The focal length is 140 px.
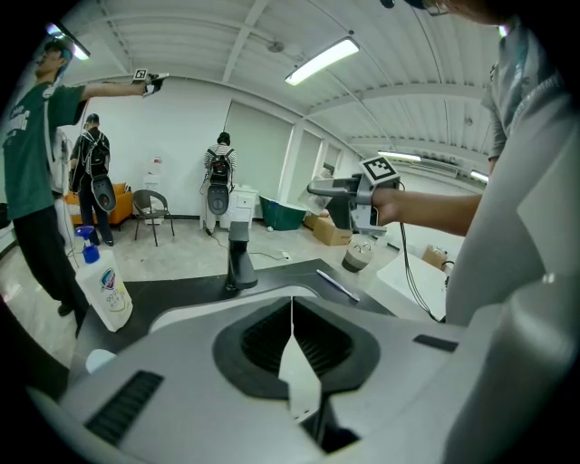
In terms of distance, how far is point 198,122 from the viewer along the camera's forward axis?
1.772 metres

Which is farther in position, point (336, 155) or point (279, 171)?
point (336, 155)

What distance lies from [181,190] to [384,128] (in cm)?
443.8

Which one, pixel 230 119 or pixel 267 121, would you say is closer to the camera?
pixel 230 119

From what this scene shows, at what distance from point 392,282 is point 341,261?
1.406 meters

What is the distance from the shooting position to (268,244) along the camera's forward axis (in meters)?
2.268

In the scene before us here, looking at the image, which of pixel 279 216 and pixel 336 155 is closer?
pixel 279 216

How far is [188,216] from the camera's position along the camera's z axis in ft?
7.646

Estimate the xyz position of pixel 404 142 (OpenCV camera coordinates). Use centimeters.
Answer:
(266.3, -210.9, 232.1)

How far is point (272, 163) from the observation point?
2.987 m

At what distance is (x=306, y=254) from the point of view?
7.463 ft

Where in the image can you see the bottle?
[109, 292]

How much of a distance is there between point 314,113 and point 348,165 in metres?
2.305

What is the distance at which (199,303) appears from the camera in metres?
0.255

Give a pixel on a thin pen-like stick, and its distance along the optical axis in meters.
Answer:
[337,285], 0.414 meters

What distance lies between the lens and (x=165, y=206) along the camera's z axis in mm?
1555

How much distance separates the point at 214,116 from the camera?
188.1 cm

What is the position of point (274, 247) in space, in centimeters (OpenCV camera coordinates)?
(-28.6, 26.1, 220.6)

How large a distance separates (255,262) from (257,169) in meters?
2.155
